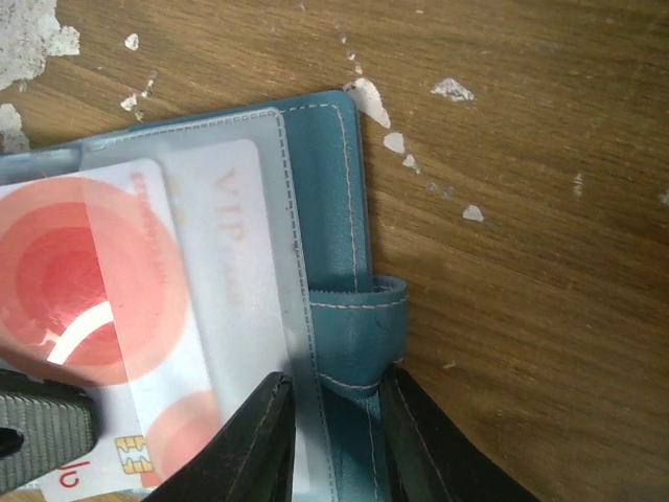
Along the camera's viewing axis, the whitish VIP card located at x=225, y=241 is 92 mm out.
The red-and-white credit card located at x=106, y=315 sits 103 mm from the camera.
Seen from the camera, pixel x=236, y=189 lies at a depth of 89 mm.
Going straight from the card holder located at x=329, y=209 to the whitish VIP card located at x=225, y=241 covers 25 mm.
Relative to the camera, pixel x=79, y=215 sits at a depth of 100 mm.
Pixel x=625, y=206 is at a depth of 79 mm.
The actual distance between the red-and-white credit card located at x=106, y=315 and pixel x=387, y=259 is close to 72 mm.
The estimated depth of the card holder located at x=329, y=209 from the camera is 89 mm.
